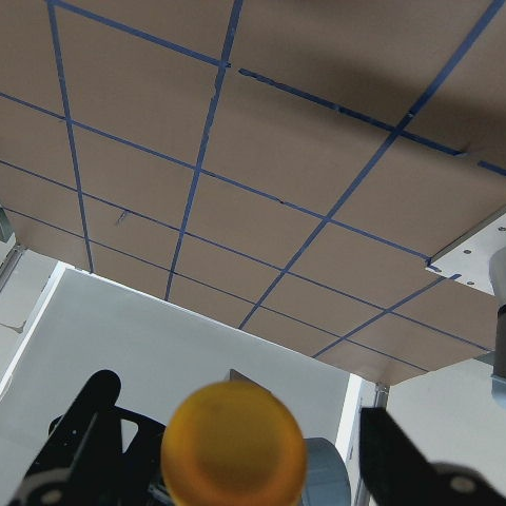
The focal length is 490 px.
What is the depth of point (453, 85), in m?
0.546
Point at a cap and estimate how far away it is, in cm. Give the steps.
Location: (232, 444)
Opposite edges: (162, 442), (305, 442)
Apparent size = 305 - 162 = 143 px
Physical size: about 3.6 cm
Depth = focal length * physical size / apparent size = 490 * 3.6 / 143 = 12.3 cm
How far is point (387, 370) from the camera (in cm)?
138.1
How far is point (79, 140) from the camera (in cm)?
88.9
